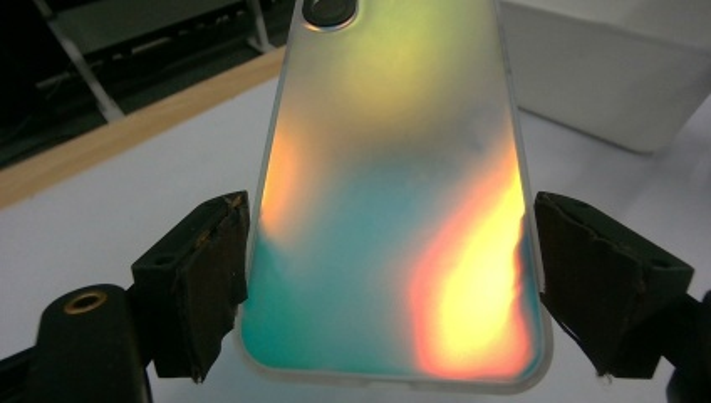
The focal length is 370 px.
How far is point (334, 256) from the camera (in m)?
0.09
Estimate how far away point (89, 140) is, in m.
0.40
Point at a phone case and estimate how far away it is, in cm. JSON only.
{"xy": [393, 289], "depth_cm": 8.7}
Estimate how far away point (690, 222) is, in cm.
25.8
